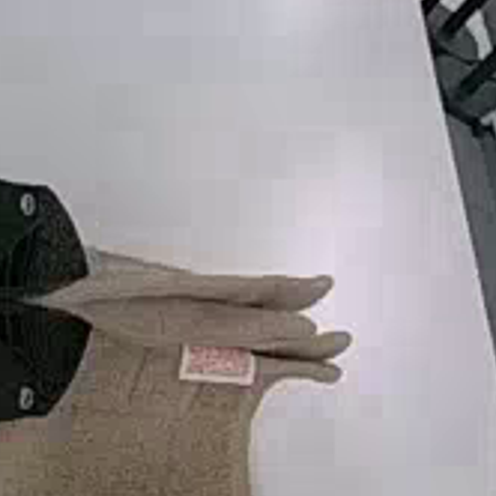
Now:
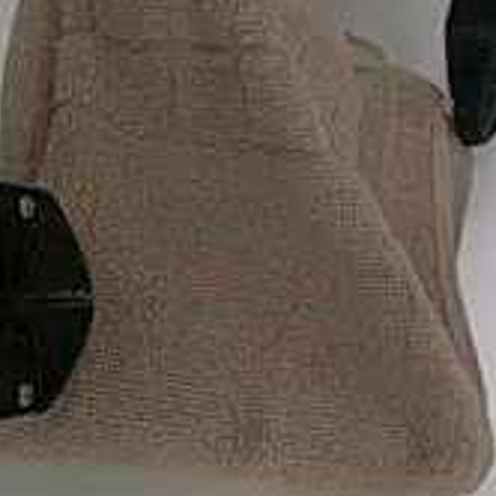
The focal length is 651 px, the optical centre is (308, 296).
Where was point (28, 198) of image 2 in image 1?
on the gripper
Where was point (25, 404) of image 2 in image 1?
on the gripper
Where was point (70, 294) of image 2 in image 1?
on the gripper
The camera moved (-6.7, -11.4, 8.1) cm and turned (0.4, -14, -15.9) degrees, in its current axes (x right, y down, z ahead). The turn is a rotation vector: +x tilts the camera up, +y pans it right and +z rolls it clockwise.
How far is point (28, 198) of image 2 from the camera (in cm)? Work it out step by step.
In image 1: it moves with the camera, so can't triangulate
Depth by eye ≈ 16.9 cm
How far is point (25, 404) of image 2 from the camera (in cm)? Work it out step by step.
In image 1: it moves with the camera, so can't triangulate
Depth by eye ≈ 16.6 cm
